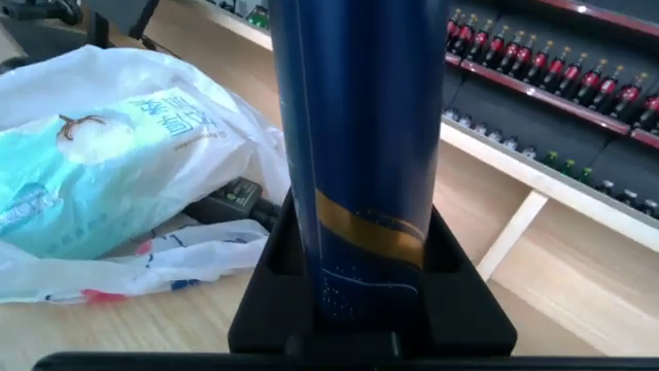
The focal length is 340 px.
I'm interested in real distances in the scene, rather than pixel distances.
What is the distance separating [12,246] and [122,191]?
0.225 feet

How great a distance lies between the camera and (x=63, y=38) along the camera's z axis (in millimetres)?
658

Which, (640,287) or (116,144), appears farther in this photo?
(640,287)

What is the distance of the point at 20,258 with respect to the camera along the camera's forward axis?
0.563 ft

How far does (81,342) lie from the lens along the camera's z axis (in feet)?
0.665

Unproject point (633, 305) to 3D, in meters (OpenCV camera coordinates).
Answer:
(0.368, 0.145, 0.407)

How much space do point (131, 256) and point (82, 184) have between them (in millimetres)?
64

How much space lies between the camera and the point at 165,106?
0.926ft

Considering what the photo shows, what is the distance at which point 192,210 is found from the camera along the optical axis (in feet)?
1.059

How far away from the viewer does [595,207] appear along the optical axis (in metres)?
0.343

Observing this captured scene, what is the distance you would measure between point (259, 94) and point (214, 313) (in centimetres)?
50.3

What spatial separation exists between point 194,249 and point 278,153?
6.79 inches

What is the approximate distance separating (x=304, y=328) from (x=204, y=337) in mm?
206

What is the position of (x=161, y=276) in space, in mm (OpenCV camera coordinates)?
(-117, 63, 232)

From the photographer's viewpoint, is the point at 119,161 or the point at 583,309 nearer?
the point at 119,161

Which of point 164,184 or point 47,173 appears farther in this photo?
point 164,184

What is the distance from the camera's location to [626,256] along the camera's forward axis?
40.3 centimetres

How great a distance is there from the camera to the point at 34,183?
191mm

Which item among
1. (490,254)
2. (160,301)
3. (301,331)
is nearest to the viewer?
(301,331)

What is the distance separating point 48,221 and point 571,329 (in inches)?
22.46

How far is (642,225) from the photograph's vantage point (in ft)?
1.062

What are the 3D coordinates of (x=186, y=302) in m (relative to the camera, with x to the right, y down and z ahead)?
(-0.109, 0.089, 0.256)

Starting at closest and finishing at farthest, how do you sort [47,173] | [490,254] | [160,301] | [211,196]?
[47,173] < [160,301] < [211,196] < [490,254]
